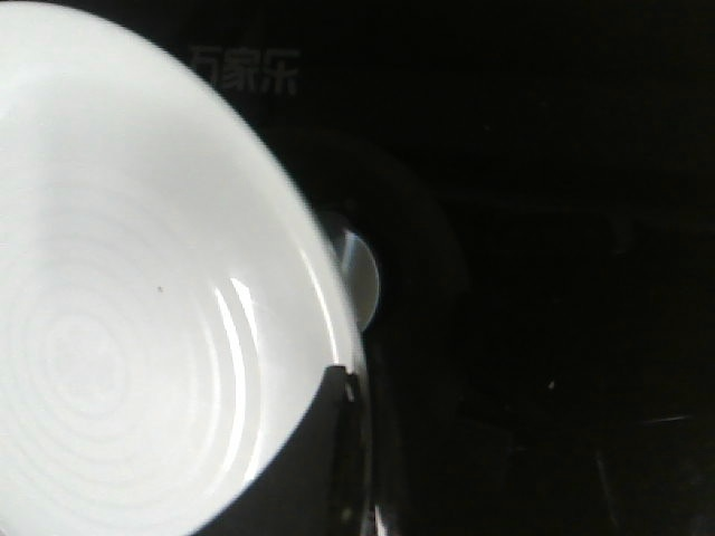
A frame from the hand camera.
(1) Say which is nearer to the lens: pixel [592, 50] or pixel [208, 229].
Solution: Pixel [208, 229]
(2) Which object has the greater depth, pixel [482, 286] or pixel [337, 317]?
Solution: Pixel [482, 286]
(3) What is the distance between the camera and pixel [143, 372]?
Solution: 12.9 centimetres
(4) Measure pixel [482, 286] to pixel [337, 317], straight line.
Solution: 6.7 centimetres
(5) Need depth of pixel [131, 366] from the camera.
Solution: 13.0 centimetres
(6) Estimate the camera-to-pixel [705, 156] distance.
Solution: 14.4 centimetres
